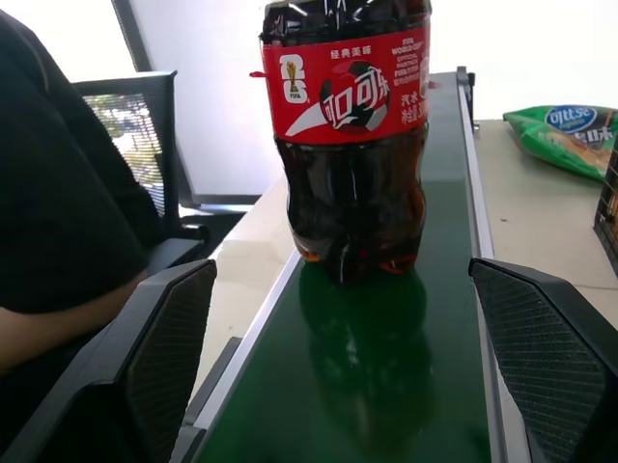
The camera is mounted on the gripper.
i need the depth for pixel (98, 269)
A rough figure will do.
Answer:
About 41 cm
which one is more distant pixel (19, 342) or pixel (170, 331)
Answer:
Pixel (19, 342)
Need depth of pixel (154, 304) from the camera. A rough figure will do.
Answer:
About 7 cm
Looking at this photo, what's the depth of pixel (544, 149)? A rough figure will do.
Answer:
About 38 cm
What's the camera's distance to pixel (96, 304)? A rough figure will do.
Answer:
About 42 cm
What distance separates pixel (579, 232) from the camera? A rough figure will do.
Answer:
About 30 cm
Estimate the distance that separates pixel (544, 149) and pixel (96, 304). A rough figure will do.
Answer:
About 50 cm
